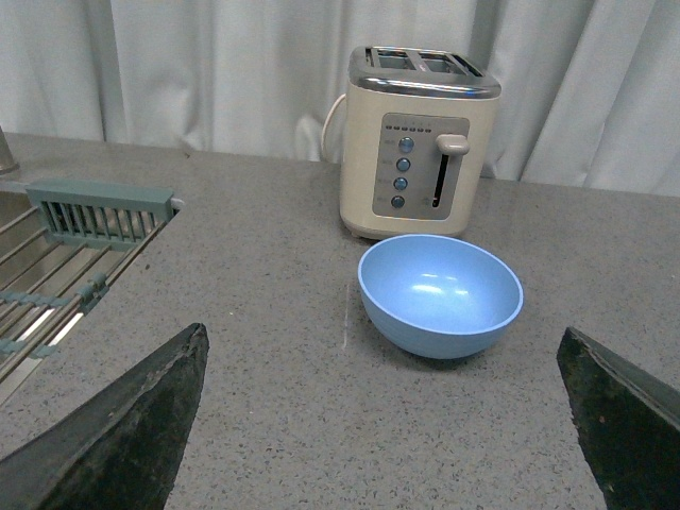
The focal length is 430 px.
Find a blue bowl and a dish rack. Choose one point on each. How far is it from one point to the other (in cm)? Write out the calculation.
Blue bowl: pixel (442, 298), depth: about 41.2 cm
Dish rack: pixel (81, 231), depth: about 61.2 cm
Difference in the image plane: about 48.3 cm
Depth difference = 61.2 - 41.2 = 20.0 cm
Distance = sqrt(difference in the image plane^2 + depth difference^2) = sqrt(48.3^2 + 20.0^2) = 52.3 cm
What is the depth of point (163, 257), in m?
0.461
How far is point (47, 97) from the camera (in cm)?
71.0
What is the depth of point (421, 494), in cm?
25.8
